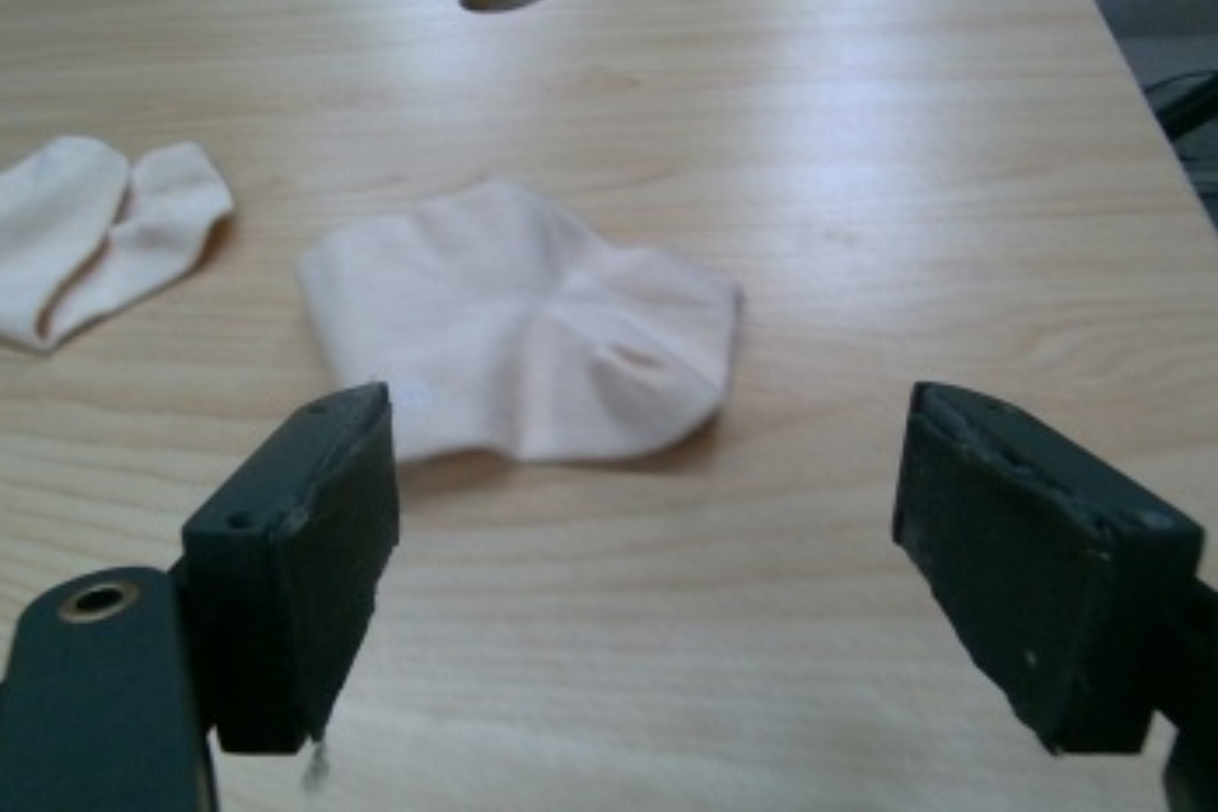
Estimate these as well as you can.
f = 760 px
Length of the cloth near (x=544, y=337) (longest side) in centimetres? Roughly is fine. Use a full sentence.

The longest side of the cloth near (x=544, y=337) is approximately 11 cm.

